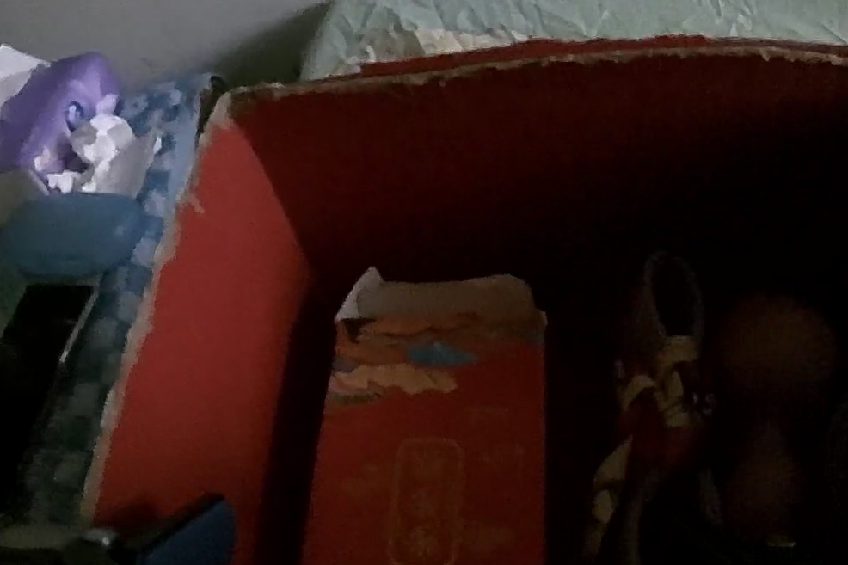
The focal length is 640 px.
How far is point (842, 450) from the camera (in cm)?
17.8
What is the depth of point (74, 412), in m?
0.325
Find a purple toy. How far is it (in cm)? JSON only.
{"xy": [80, 87], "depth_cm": 44.3}
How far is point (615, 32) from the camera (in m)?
0.413
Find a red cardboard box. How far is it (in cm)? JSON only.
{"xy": [424, 541], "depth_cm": 19.6}
